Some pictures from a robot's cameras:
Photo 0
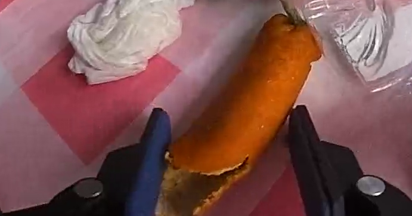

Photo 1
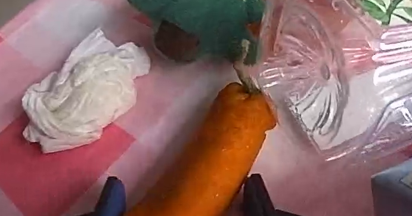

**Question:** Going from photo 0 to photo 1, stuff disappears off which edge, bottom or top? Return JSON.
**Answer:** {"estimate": "bottom"}

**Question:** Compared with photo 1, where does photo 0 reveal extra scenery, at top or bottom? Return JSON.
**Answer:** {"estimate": "bottom"}

